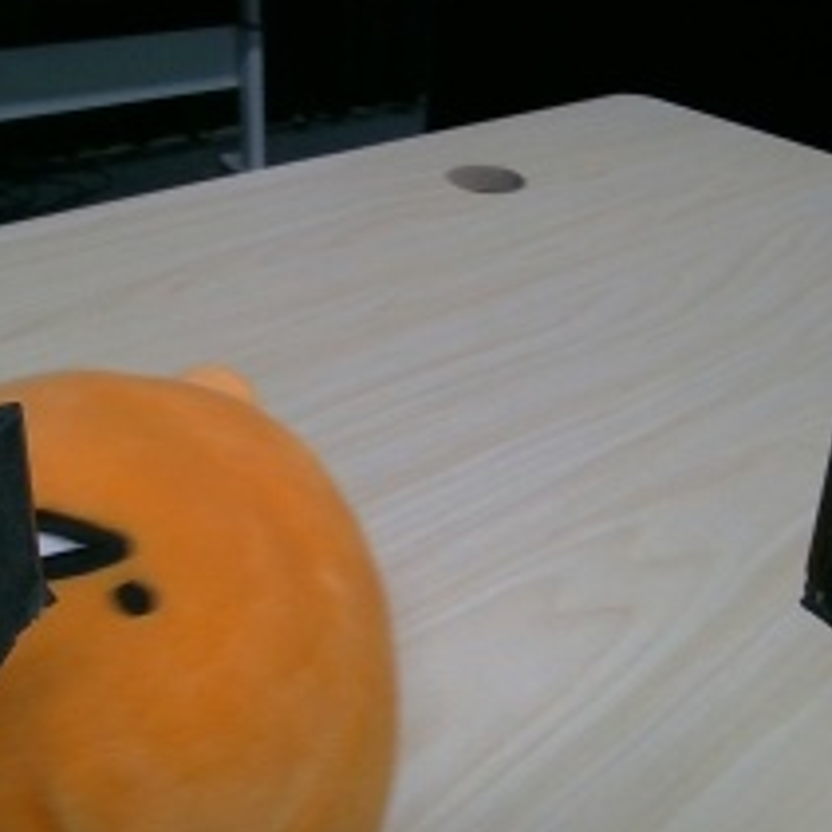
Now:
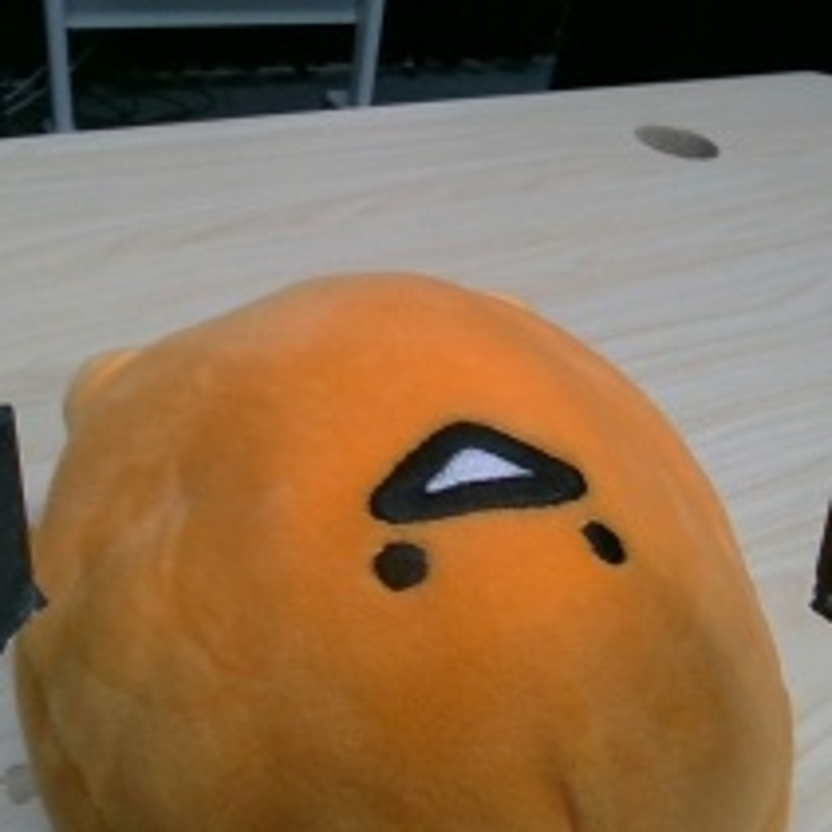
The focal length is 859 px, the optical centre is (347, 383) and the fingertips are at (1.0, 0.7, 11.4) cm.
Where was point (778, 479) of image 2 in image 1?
[547, 488]
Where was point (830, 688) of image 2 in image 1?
[568, 682]
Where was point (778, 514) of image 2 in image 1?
[545, 521]
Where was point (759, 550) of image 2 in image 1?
[524, 557]
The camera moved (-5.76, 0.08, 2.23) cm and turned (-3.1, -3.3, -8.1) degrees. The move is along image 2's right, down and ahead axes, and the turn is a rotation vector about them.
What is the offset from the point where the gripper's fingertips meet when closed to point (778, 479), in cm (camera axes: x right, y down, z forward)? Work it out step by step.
In image 1: (547, 488)
Lens distortion: small
Corrected for the turn = (547, 488) rotated by (3.1, 3.3, 8.1) degrees = (585, 473)
Disparity in x = 585 - 778 = -193 px
Pixels from centre = 585 - 347 = 238 px
Depth = (focal length * move right - pixels from centre * move ahead) / disparity = (859 * (-5.76) - 238 * 2.23) / (-193) = (-4947.84 - 530.74) / (-193) = -5478.58 / (-193) = 28.4 cm
Right of the camera ≈ 14.4 cm
Down from the camera ≈ 3.2 cm
Offset = (right, down, depth) - fingertips = (14.4, 3.2, 28.4) - (1.0, 0.7, 11.4) = (13.4, 2.5, 17.0) cm
Between the fingers? no
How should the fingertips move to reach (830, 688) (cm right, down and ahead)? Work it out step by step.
In image 1: (568, 682)
Lens distortion: small
Corrected for the turn = (568, 682) rotated by (3.1, 3.3, 8.1) degrees = (576, 666)
Disparity in x = 576 - 830 = -254 px
Pixels from centre = 576 - 347 = 229 px
Depth = (focal length * move right - pixels from centre * move ahead) / disparity = (859 * (-5.76) - 229 * 2.23) / (-254) = (-4947.84 - 510.67) / (-254) = -5458.51 / (-254) = 21.5 cm
Right of the camera = (x - centre x) * depth / focal length = (830 - 347) * 21.5 / 859 = 12.1 cm
Down from the camera = (y - centre y) * depth / focal length = (688 - 383) * 21.5 / 859 = 7.6 cm
Offset = (right, down, depth) - fingertips = (12.1, 7.6, 21.5) - (1.0, 0.7, 11.4) = (11.1, 6.9, 10.1) cm
Between the fingers? no
